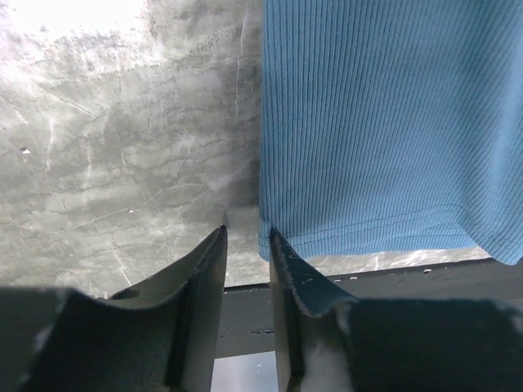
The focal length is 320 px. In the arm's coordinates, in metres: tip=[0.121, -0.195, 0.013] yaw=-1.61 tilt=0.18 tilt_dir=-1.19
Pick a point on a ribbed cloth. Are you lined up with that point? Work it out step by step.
Ribbed cloth: at (393, 131)
Spot straight below the gripper: (245, 222)
Offset right in the picture: about 0.054 m
Offset up in the picture: about 0.054 m
Picture right, in the arm's axes = (cos(yaw), sin(yaw)) = (cos(-1.61), sin(-1.61)) = (-0.039, -0.999)
Picture up, in the arm's axes = (-sin(yaw), cos(yaw)) = (0.999, -0.039)
Move = offset right * picture right + offset up * picture up = 0.054 * (-0.039, -0.999) + 0.054 * (0.999, -0.039) = (0.052, -0.056) m
Target = tip + move = (0.121, -0.195) + (0.052, -0.056) = (0.173, -0.251) m
Length of the move = sqrt(0.052^2 + (-0.056)^2) = 0.076 m
Lined up (within 0.02 m)? 0.076 >= 0.02, so no
